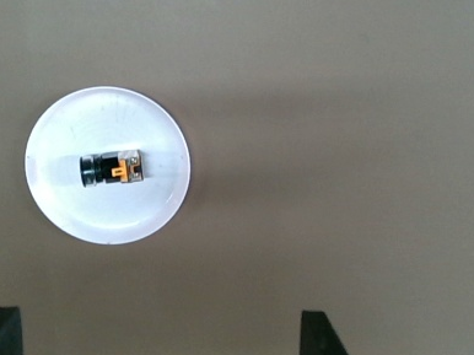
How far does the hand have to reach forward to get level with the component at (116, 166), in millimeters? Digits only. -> 356
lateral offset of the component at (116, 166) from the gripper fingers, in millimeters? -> 74 to the left
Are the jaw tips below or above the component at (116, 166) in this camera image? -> below
